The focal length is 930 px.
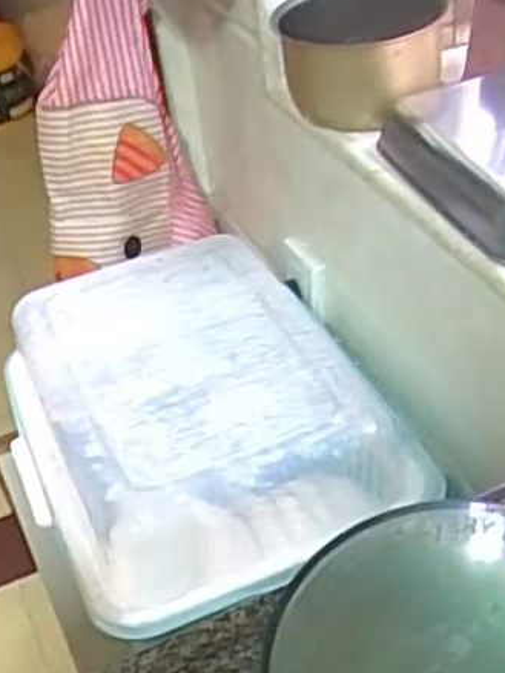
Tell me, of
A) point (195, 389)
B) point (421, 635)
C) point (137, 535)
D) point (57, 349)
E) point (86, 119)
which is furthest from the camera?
point (86, 119)

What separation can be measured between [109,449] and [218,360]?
0.142m

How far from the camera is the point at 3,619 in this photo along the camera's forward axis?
158.8 cm

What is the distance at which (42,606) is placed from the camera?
1616mm

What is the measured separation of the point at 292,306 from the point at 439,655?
81.6cm

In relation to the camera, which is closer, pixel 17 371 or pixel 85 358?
pixel 85 358

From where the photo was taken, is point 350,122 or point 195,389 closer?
point 195,389

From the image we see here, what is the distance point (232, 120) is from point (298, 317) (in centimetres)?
37.6

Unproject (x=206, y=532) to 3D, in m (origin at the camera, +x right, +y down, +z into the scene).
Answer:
(-0.037, 0.159, 0.747)

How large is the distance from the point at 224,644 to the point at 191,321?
0.415 meters

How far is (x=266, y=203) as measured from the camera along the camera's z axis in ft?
4.178

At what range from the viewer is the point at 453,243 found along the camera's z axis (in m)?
0.775

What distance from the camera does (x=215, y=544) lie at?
0.752 metres

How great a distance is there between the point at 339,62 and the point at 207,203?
443mm

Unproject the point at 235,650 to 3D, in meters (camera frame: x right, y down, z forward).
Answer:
(-0.010, 0.188, 0.547)

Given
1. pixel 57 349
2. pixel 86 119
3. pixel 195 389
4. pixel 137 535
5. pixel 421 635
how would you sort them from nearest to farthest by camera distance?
pixel 421 635 → pixel 137 535 → pixel 195 389 → pixel 57 349 → pixel 86 119

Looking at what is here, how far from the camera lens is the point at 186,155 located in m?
1.308

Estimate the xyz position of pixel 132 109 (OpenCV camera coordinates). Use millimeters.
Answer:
(-148, -281, 1193)

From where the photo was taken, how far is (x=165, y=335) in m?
0.902

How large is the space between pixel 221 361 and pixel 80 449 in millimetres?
154

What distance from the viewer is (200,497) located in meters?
0.735

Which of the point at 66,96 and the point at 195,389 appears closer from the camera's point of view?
the point at 195,389

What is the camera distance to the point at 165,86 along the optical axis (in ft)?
4.050
